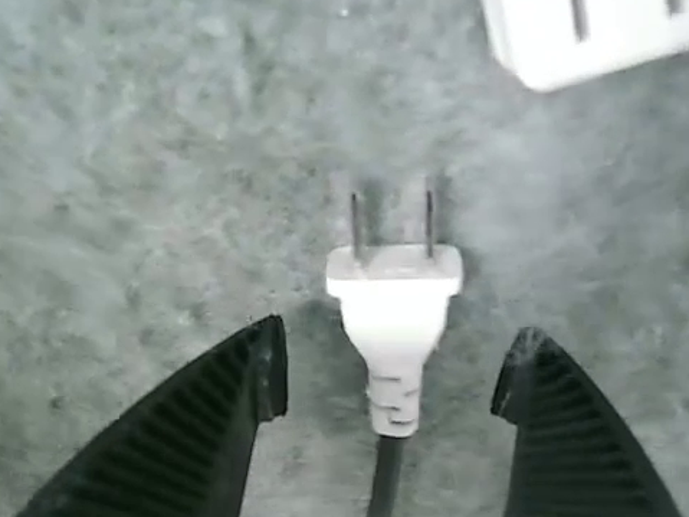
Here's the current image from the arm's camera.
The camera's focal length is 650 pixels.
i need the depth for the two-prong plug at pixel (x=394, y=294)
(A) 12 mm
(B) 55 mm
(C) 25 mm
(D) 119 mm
D
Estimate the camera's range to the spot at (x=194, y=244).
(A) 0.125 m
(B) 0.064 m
A
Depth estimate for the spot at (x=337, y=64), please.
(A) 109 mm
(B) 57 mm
A
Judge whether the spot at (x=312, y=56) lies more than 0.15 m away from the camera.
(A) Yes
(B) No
B
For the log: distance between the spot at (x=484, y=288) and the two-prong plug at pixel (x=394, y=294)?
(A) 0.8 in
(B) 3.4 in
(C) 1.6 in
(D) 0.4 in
A
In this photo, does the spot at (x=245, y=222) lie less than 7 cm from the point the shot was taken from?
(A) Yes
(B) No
B
